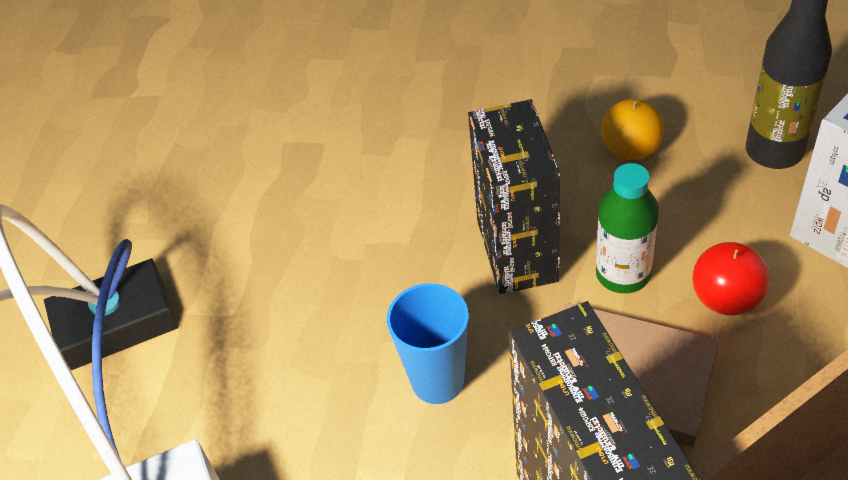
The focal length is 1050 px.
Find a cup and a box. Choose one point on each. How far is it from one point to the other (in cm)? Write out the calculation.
Cup: pixel (431, 327), depth ≈ 94.1 cm
Box: pixel (516, 195), depth ≈ 90.9 cm
Difference across the image ≈ 13.8 cm
Depth difference = 94.1 - 90.9 = 3.2 cm
Straight-line distance = √(difference across the image² + depth difference²) = √(13.8² + 3.2²) = 14.2 cm
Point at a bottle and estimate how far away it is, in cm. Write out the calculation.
Location: (626, 231)
Edge pixels: (598, 226), (655, 230)
Span in the image = √((655 - 598)² + (230 - 226)²) = 57 px
Physical span ≈ 5.0 cm
Distance from the camera = focal length · physical span / span in the image = 1050 · 5.0 / 57 = 92.1 cm
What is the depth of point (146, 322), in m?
1.001
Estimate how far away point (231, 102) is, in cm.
122.5
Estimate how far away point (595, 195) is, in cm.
108.4
